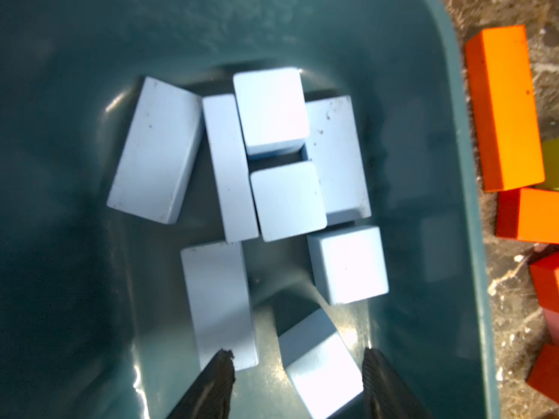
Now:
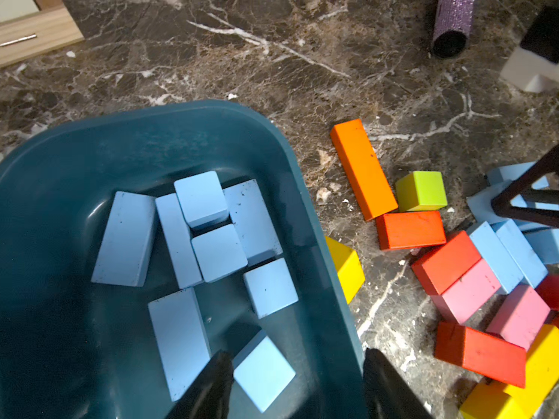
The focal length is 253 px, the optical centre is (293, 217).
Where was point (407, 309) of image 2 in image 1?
[508, 319]
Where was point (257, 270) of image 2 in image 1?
[337, 237]
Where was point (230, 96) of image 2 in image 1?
out of view
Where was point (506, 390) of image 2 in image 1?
out of view
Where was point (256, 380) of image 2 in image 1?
[315, 384]
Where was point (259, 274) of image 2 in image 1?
[339, 243]
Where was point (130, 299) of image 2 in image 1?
[157, 238]
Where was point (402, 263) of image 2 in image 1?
[519, 260]
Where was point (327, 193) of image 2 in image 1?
hidden
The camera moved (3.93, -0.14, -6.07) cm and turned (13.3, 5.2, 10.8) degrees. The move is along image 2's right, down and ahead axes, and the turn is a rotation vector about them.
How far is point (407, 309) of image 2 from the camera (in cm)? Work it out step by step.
Match in image 1: (508, 319)
Lens distortion: small
With the camera's turn undone = (508, 319) rotated by (-13.3, -5.2, -10.8) degrees = (512, 340)
Shift in x = 512 - 407 = 105 px
Pixels from centre = 512 - 293 = 219 px
Depth = (focal length * move right - pixels from centre * move ahead) / shift = (253 * 3.93 - 219 * (-6.07)) / 105 = (994.29 - (-1329.33)) / 105 = 2323.62 / 105 = 22.1 cm
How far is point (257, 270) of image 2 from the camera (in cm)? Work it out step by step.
Match in image 1: (337, 237)
Lens distortion: small
With the camera's turn undone = (337, 237) rotated by (-13.3, -5.2, -10.8) degrees = (324, 290)
Shift in x = 324 - 257 = 67 px
Pixels from centre = 324 - 293 = 31 px
Depth = (focal length * move right - pixels from centre * move ahead) / shift = (253 * 3.93 - 31 * (-6.07)) / 67 = (994.29 - (-188.17)) / 67 = 1182.46 / 67 = 17.6 cm
